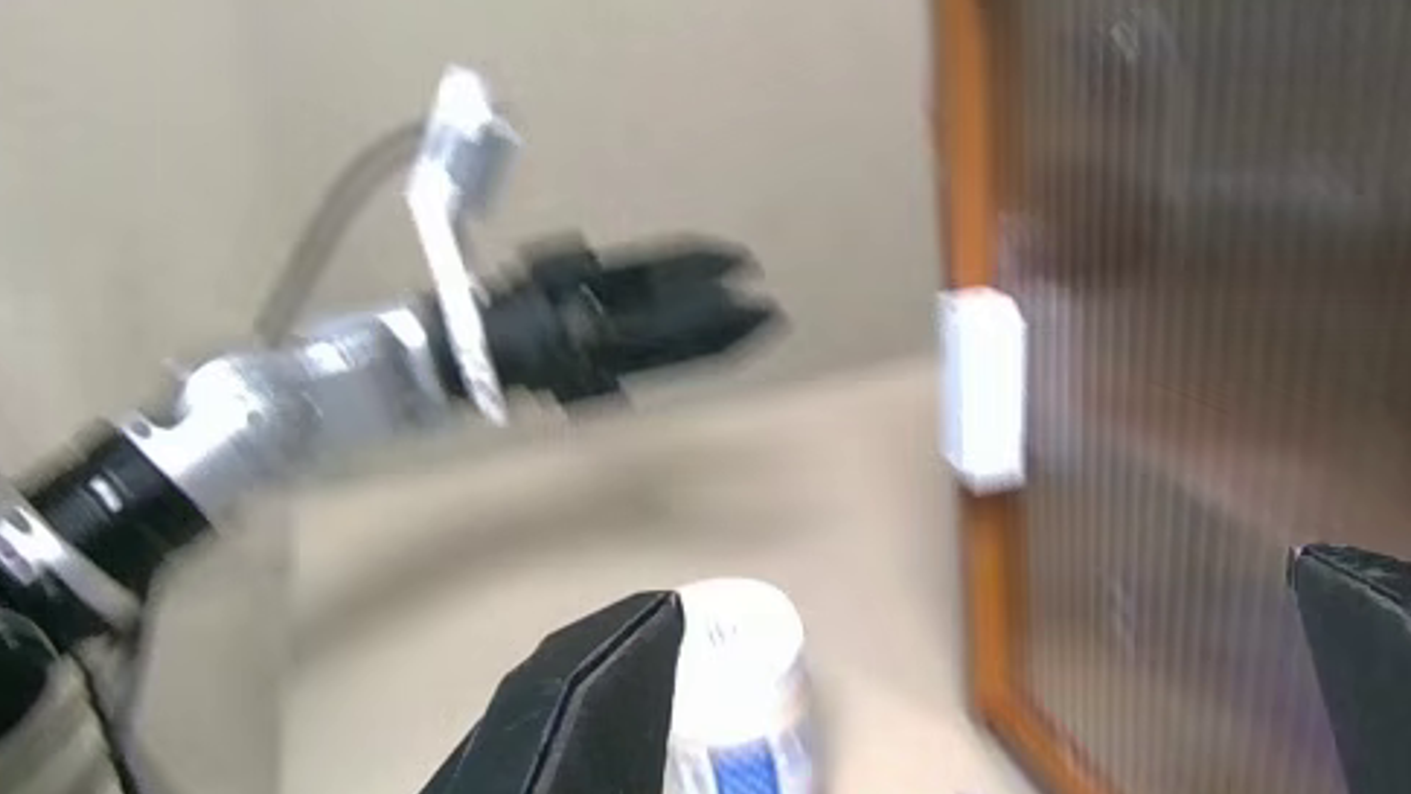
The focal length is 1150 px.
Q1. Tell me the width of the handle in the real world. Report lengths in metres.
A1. 0.028

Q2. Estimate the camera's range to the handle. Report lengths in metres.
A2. 0.360

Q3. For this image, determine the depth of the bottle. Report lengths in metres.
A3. 0.355

